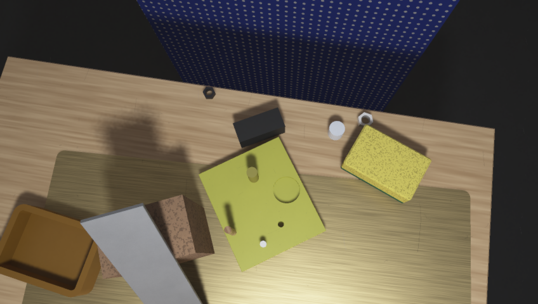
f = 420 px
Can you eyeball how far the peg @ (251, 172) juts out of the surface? 3.9 centimeters
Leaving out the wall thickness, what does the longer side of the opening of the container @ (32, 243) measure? 11.0 centimeters
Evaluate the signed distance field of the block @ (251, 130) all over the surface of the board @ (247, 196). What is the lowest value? 0.7 centimeters
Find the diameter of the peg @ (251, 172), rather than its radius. 1.4 centimeters
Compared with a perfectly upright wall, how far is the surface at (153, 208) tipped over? 90°
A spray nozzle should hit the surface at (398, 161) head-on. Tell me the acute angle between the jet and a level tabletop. 90°
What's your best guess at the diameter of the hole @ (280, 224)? 0.8 centimeters
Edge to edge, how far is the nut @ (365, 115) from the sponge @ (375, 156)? 0.5 centimeters
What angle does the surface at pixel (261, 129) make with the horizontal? 0°
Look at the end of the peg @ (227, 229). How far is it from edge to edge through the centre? 0.9 centimeters
